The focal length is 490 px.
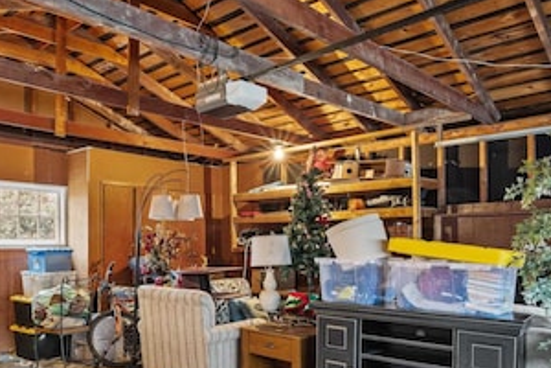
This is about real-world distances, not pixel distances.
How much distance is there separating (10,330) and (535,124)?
6.76 metres

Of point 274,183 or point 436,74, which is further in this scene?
point 274,183

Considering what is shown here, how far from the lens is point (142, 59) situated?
251 inches

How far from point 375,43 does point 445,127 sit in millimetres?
2072

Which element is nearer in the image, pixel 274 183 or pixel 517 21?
pixel 517 21

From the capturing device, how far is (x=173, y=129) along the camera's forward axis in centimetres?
783

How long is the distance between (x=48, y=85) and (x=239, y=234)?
443cm

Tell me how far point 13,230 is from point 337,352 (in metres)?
4.69

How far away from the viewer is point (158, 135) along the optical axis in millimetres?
8031

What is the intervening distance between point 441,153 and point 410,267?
136 inches

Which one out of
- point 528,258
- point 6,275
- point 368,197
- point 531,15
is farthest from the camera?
point 368,197

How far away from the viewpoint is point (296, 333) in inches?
168

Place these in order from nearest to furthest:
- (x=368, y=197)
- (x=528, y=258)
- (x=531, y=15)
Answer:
(x=528, y=258), (x=531, y=15), (x=368, y=197)

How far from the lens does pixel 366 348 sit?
3.86 metres

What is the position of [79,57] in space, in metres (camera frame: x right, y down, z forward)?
(-2.56, -1.62, 6.27)

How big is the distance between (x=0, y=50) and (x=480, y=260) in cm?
502

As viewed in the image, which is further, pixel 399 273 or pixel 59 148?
pixel 59 148

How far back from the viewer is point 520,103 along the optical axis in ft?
21.2

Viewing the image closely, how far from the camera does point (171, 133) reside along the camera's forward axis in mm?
7842

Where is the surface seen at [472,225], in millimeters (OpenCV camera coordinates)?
(2251, 548, 6517)

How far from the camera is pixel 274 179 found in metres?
8.23

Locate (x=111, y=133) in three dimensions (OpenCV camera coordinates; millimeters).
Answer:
(-2356, -713, 6831)

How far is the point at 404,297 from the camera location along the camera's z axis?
3.70 metres
